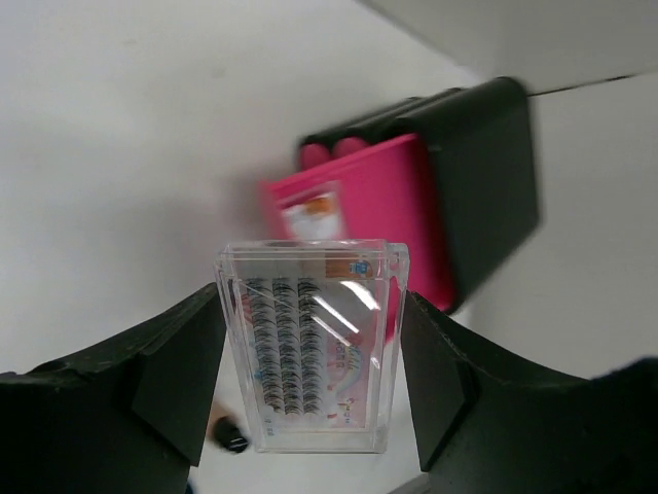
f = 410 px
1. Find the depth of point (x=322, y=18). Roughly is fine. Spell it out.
four hundred sixty-four millimetres
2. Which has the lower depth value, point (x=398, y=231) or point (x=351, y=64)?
point (x=398, y=231)
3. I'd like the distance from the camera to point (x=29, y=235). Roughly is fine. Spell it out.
three hundred millimetres
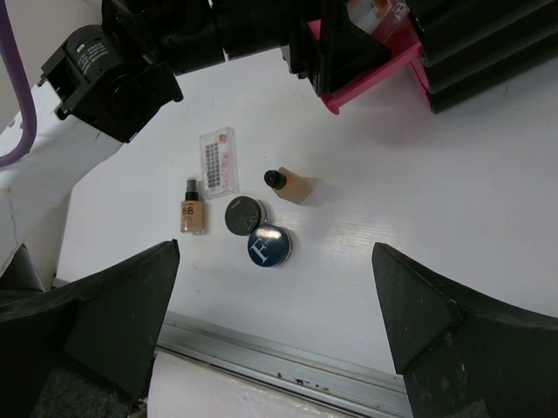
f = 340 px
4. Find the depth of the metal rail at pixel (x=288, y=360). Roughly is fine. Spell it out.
four hundred ninety-two millimetres
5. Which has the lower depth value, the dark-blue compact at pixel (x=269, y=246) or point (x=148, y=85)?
point (x=148, y=85)
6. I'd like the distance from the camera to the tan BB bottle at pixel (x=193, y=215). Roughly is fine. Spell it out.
five hundred seventy millimetres
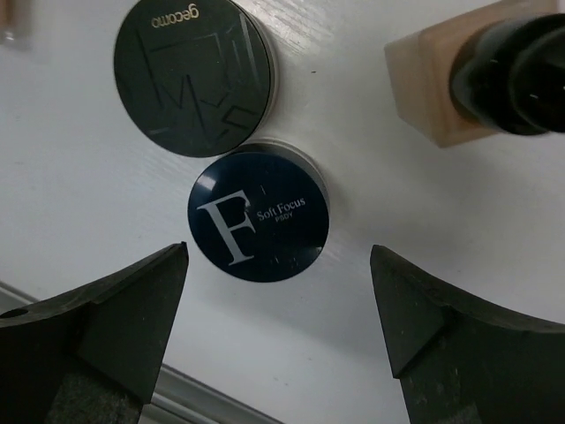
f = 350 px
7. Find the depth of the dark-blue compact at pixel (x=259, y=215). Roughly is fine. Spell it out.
one hundred forty-six millimetres
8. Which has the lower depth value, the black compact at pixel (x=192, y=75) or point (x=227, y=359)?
the black compact at pixel (x=192, y=75)
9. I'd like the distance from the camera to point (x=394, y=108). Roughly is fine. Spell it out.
one hundred fifty-two millimetres
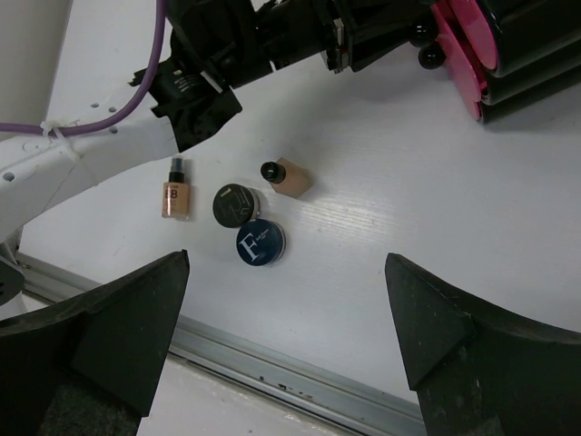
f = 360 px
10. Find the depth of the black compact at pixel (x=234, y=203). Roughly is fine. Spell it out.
four hundred eighty-nine millimetres
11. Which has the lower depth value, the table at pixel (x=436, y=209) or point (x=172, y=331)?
point (x=172, y=331)
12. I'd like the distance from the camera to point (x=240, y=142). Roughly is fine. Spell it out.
five hundred twenty-six millimetres
